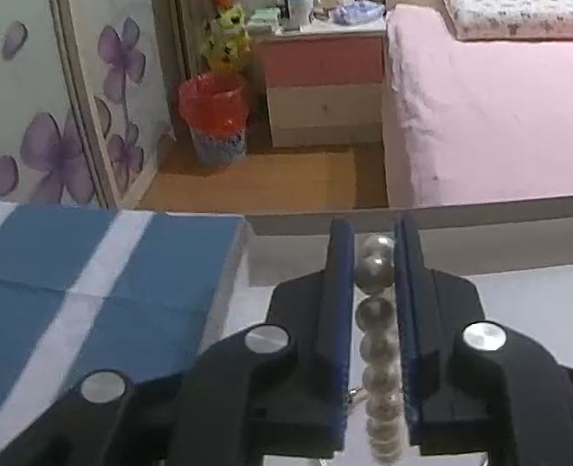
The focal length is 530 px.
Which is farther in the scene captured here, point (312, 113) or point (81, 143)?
point (312, 113)

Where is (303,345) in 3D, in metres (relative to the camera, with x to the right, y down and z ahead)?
(0.002, 0.019, 0.088)

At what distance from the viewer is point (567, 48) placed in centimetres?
139.0

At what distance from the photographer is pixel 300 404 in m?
0.08

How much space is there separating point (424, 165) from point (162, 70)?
52.29 inches

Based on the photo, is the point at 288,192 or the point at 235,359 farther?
the point at 288,192

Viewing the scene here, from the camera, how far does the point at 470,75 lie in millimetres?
1298

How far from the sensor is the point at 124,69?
1.67 m

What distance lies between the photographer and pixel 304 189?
1.76 meters

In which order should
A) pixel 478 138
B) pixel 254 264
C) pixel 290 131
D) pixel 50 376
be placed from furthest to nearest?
pixel 290 131 → pixel 478 138 → pixel 254 264 → pixel 50 376

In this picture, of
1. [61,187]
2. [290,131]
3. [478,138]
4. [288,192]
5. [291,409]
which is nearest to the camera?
[291,409]

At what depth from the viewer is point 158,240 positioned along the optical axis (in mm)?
352

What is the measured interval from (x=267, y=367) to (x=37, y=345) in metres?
0.25

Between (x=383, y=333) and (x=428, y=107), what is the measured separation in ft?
3.79

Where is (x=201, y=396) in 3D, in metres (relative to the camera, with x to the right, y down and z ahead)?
(-0.013, 0.024, 0.074)

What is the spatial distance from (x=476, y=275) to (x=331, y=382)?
229mm

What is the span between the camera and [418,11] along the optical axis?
1813 millimetres

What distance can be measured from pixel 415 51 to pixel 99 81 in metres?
0.97

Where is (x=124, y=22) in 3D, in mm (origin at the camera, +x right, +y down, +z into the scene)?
(-568, -670, 1636)

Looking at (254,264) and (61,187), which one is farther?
(61,187)

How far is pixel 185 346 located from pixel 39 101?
1208 millimetres

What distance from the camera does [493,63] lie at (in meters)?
1.34

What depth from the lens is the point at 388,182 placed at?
145.8 cm
